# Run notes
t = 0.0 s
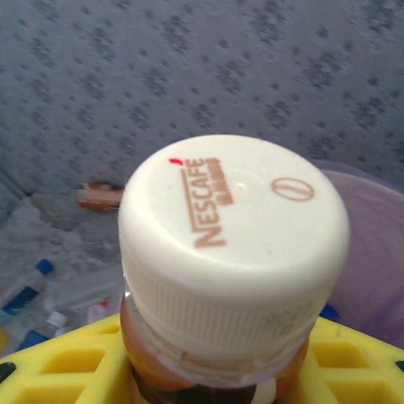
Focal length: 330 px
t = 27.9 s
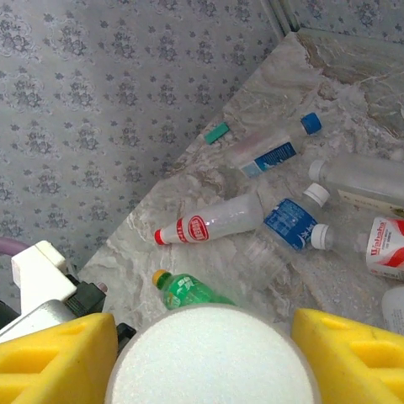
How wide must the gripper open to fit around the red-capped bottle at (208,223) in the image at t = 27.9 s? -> 51 mm
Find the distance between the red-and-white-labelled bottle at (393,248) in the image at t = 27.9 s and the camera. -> 344 mm
